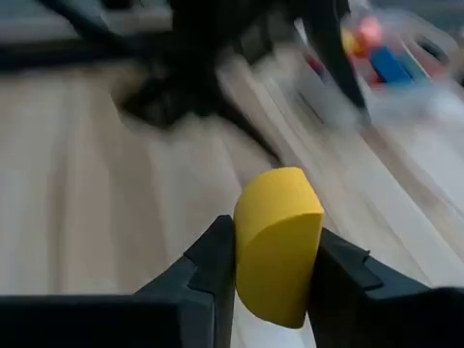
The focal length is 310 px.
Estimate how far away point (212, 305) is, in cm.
6.4
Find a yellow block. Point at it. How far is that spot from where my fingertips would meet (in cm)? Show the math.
Where the fingertips would meet: at (267, 229), depth ≈ 10.9 cm
Yellow block: at (277, 212), depth ≈ 8.2 cm
Ahead = object depth - fingertip depth = 8.2 - 10.9 = -2.7 cm
Right of the fingertips ≈ 0.0 cm
Down from the fingertips ≈ -0.9 cm
Straight-line distance = sqrt(ahead^2 + right^2 + down^2) = sqrt((-2.7)^2 + 0.0^2 + (-0.9)^2) = 2.8 cm
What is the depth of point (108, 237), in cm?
28.4
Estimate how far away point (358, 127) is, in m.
0.41
